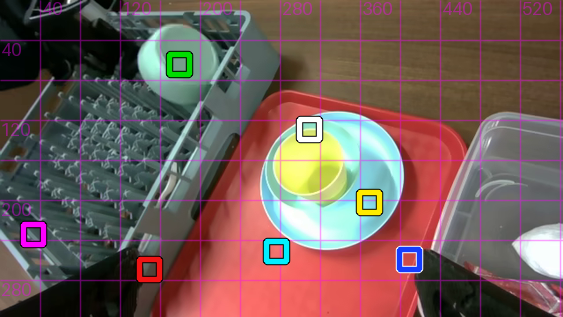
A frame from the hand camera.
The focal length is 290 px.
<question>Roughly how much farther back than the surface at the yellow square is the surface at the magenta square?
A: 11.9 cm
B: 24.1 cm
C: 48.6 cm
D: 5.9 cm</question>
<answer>A</answer>
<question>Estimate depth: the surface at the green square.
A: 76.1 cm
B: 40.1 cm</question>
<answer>B</answer>
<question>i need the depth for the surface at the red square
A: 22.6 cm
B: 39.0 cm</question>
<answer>B</answer>
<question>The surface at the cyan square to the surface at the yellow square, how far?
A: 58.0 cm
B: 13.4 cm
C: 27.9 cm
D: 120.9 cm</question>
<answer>B</answer>
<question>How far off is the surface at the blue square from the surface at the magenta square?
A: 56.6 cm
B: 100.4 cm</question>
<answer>A</answer>
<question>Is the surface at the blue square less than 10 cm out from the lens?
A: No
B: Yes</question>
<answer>A</answer>
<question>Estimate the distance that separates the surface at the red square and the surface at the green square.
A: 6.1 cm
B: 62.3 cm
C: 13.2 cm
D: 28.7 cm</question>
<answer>D</answer>
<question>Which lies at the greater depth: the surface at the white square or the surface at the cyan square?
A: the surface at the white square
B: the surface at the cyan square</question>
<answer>B</answer>
